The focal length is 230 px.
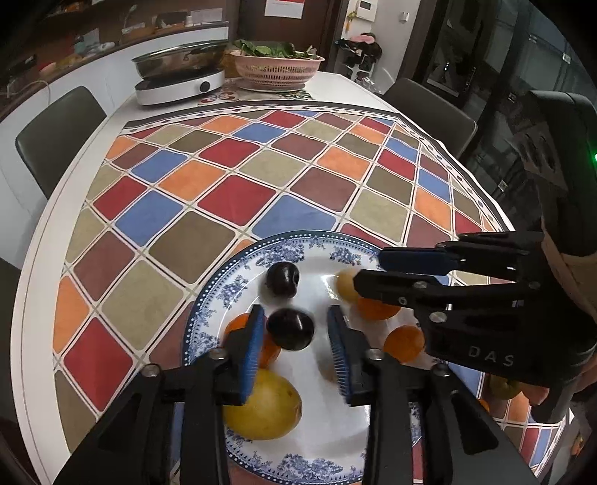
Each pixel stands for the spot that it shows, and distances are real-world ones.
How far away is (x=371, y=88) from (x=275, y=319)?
78.89 inches

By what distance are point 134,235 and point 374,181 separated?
315 mm

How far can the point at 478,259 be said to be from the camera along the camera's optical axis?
113 mm

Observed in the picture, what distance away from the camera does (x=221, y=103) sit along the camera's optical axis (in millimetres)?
416

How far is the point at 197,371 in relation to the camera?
68mm

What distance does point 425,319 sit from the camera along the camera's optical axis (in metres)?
0.08

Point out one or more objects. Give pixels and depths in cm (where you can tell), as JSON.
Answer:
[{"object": "large yellow fruit", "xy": [263, 405], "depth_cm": 10.3}, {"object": "steel pan", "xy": [180, 60]}, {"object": "dark plum", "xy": [290, 329], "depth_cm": 10.9}, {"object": "small tan round fruit", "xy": [346, 285], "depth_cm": 19.1}, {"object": "blue-and-white plate", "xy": [209, 299], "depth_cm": 16.8}]

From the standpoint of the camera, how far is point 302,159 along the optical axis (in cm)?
30.9

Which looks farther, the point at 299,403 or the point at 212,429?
the point at 299,403

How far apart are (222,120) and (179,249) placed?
0.973 feet

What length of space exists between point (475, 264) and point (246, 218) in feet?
0.69

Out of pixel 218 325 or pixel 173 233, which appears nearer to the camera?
pixel 218 325

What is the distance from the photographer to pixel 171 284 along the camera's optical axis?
0.597 feet

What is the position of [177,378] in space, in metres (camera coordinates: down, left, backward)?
(0.045, 0.043, -0.066)

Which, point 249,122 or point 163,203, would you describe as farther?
point 249,122

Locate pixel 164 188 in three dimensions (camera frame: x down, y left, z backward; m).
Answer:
(-0.081, 0.165, -0.246)

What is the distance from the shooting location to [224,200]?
24.5 cm

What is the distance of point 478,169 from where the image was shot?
1.01 m
